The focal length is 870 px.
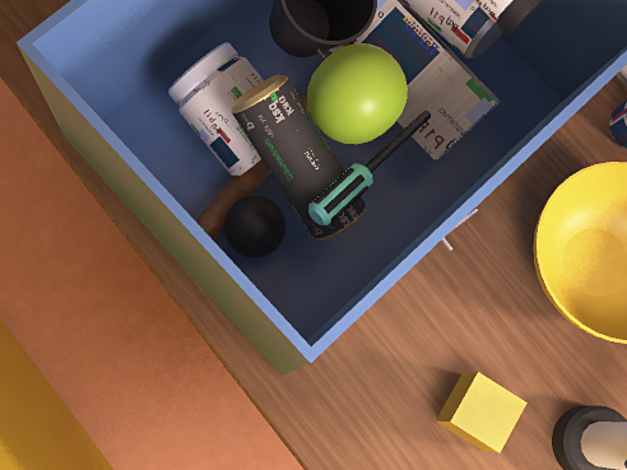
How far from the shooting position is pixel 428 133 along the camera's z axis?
0.783 metres

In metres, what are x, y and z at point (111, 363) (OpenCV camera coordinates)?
(-0.362, 0.231, 1.546)

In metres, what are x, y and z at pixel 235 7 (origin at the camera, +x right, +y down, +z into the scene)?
(-0.077, -0.223, 0.846)

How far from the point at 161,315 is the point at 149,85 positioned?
0.808 m

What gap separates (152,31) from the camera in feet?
2.428

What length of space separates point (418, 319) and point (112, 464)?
2.913 ft

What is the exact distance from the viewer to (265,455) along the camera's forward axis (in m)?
1.547

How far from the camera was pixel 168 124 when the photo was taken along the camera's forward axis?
2.701 feet

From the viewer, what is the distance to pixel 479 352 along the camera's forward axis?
0.820 m

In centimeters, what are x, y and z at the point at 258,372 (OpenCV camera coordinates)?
(-5.1, 12.6, 79.1)

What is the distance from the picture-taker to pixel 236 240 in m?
0.759

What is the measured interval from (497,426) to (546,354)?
0.349ft

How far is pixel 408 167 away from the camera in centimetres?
84.4

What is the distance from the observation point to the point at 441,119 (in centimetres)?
77.8

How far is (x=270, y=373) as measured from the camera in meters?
0.792
